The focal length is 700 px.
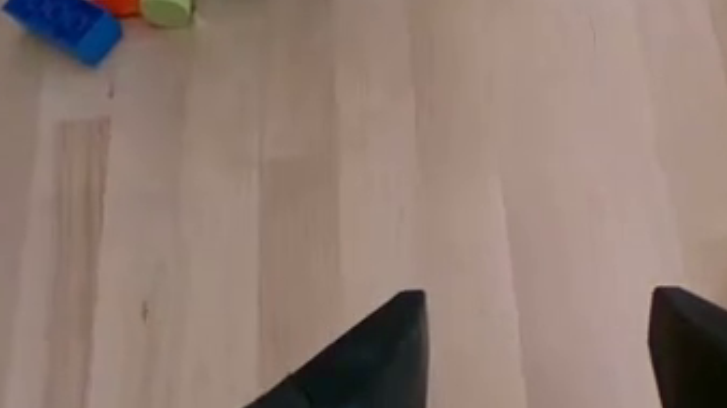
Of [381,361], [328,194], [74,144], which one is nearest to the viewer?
[381,361]

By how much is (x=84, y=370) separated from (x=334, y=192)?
0.544 feet

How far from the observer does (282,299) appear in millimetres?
398

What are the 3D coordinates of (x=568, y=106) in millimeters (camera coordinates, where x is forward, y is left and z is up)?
(403, -121, 58)

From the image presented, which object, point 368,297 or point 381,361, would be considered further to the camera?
point 368,297

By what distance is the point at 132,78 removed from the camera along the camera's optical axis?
467mm

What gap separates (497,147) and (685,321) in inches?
12.61

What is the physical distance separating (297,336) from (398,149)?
0.396ft

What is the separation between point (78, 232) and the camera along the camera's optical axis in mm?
437

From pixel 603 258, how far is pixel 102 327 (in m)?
0.28

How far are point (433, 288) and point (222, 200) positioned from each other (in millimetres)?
135

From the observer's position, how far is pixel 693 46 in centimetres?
40.1

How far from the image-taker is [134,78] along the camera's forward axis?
0.47m

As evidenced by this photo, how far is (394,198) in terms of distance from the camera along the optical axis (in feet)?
1.33

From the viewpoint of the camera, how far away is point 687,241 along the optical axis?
362mm

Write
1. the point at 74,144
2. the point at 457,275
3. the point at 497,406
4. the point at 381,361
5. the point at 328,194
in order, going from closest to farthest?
the point at 381,361, the point at 497,406, the point at 457,275, the point at 328,194, the point at 74,144

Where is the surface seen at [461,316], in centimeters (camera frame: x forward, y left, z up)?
(37.4, -5.3, -6.1)

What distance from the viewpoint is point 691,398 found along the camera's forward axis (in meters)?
0.09

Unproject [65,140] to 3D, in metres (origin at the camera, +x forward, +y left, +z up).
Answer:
(0.460, 0.178, 0.038)

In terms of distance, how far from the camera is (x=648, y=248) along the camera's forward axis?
1.201 ft

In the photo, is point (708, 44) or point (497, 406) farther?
point (708, 44)

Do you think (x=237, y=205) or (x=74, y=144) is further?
(x=74, y=144)

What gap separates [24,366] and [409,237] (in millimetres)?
222
